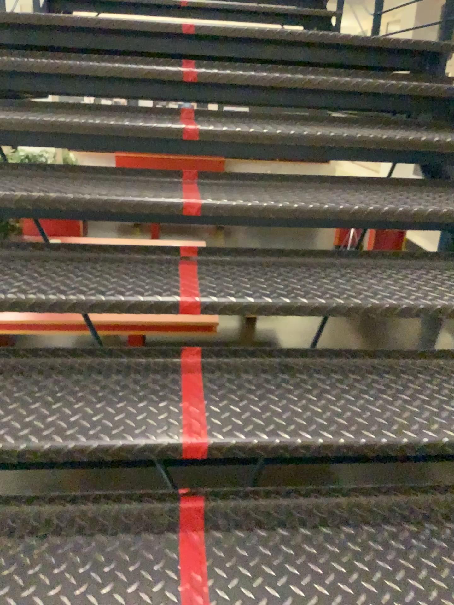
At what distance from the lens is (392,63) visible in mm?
2215

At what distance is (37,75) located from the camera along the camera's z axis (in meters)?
1.91

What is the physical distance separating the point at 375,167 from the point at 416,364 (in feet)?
2.65

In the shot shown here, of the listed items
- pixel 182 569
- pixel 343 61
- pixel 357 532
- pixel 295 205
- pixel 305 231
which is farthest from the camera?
pixel 343 61

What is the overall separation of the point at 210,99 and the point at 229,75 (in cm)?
17

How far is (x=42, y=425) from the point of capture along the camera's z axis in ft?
3.31

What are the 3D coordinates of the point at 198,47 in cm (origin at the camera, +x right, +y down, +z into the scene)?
(-11, -102, 208)

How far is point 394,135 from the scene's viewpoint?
1.79 m

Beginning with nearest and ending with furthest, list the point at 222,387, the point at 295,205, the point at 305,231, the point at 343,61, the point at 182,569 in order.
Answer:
the point at 182,569
the point at 222,387
the point at 295,205
the point at 305,231
the point at 343,61

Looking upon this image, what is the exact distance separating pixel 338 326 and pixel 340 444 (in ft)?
1.17

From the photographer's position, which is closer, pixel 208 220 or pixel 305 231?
pixel 208 220

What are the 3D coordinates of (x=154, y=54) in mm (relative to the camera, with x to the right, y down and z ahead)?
(-294, -982, 2061)

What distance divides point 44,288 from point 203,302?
1.25 ft

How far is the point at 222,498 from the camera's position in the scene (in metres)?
1.07

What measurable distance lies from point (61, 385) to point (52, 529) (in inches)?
11.6

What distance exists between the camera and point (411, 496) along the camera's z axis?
1099 millimetres

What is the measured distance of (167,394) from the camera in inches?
44.3

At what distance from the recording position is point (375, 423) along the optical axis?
1.07 metres

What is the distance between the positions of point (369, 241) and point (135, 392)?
868 mm

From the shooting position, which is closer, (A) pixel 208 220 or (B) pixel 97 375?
(B) pixel 97 375

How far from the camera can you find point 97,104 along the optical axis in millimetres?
1819

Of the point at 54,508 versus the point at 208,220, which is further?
the point at 208,220

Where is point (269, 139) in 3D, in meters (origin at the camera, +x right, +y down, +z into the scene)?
(0.14, -0.50, 1.63)
